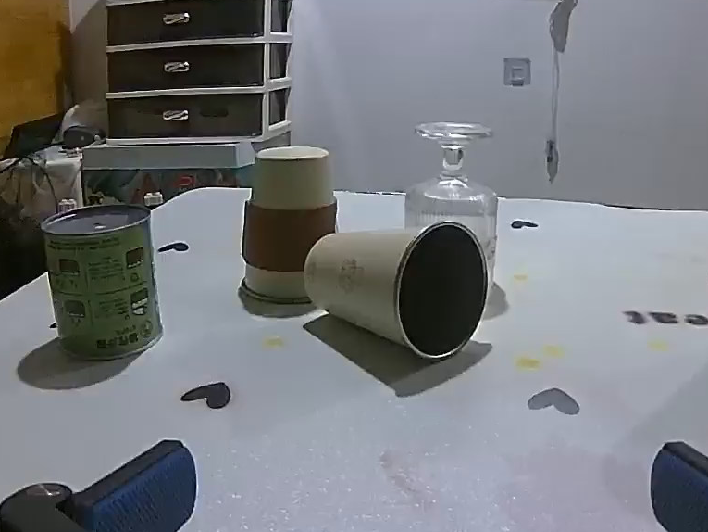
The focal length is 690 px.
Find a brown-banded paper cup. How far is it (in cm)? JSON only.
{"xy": [293, 206], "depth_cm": 48.6}
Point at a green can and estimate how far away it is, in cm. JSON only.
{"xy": [98, 251], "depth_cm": 38.0}
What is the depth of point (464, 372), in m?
0.403
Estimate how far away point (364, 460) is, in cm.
31.6
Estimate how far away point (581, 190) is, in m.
1.393
